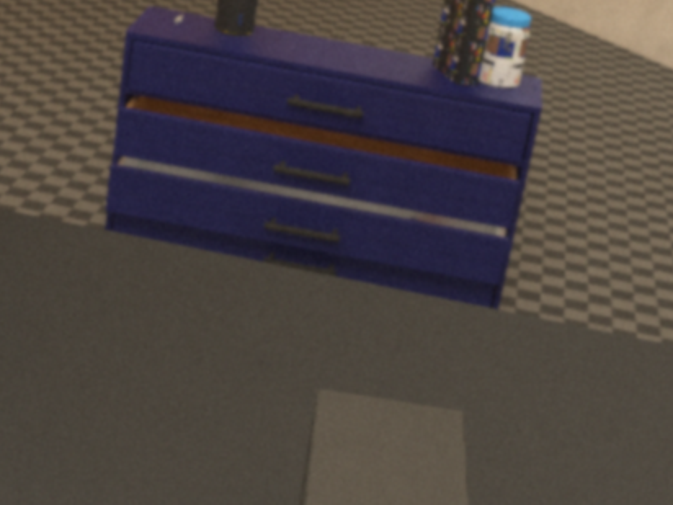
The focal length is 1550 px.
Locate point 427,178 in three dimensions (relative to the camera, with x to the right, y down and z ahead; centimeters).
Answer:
(14.1, -11.5, 241.8)

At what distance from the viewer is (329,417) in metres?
0.535

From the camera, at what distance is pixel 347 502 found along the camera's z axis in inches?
19.24

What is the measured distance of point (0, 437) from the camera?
2.141 ft

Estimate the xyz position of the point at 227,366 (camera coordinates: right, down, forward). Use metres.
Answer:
(-0.051, 0.054, 0.738)

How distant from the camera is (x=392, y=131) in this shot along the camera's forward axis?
8.056ft

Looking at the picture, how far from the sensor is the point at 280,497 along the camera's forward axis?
2.109 feet

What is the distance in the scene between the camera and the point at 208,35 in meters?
2.505

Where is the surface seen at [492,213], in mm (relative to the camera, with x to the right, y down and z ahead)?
(244, -61, 2428)

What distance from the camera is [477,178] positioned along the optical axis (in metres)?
2.408

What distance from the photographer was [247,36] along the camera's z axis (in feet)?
8.305

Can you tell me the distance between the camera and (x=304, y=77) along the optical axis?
7.997ft
